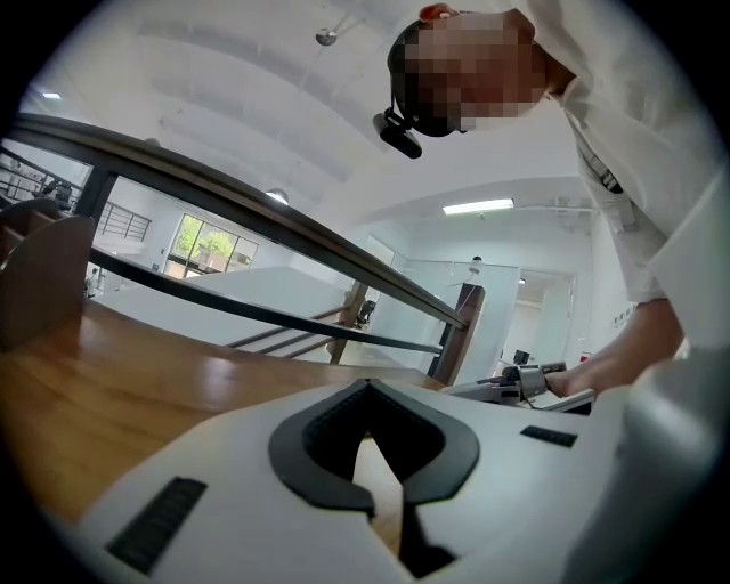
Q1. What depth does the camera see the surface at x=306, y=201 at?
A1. 12.4 ft.

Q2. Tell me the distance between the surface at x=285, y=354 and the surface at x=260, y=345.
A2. 1.1 ft.

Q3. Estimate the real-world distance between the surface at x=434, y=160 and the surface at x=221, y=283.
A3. 8.2 ft.

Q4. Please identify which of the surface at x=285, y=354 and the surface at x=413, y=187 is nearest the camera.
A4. The surface at x=413, y=187.

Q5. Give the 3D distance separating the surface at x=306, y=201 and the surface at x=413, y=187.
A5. 10.2 ft.

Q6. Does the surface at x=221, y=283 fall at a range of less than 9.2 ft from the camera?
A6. Yes.

